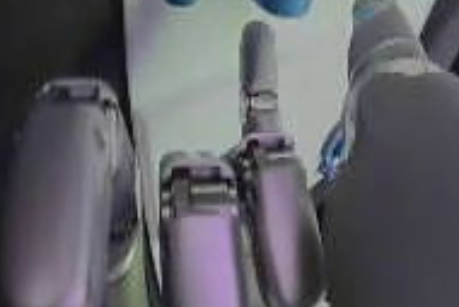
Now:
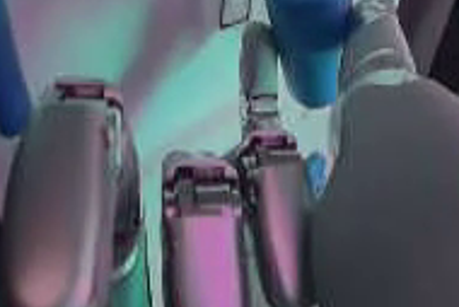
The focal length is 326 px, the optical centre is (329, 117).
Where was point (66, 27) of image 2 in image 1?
out of view
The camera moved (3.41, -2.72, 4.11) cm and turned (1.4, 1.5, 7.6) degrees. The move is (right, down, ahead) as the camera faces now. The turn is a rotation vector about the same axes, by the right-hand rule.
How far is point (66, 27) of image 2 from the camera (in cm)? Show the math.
Same point in image 1: out of view, so can't triangulate
Depth ~ 9.2 cm
